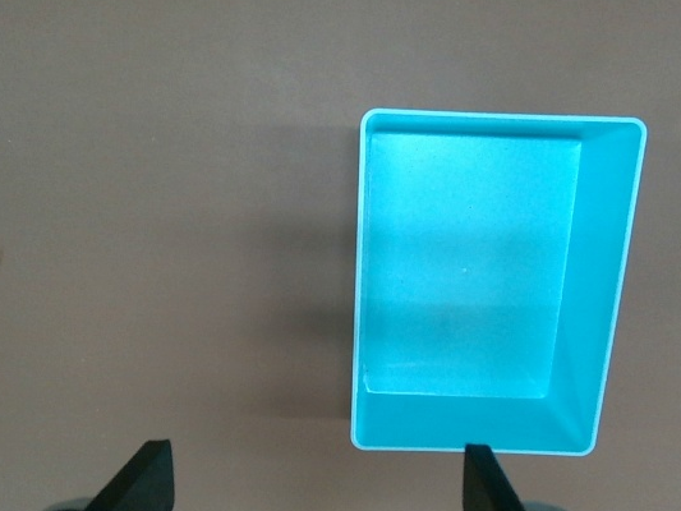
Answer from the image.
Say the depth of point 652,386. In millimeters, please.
551 mm.
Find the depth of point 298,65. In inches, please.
20.0 in.
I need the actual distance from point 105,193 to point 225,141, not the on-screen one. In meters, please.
0.143 m.
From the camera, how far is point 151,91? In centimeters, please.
51.8 cm.
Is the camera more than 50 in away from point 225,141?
No.
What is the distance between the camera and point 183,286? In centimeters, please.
55.3 cm.
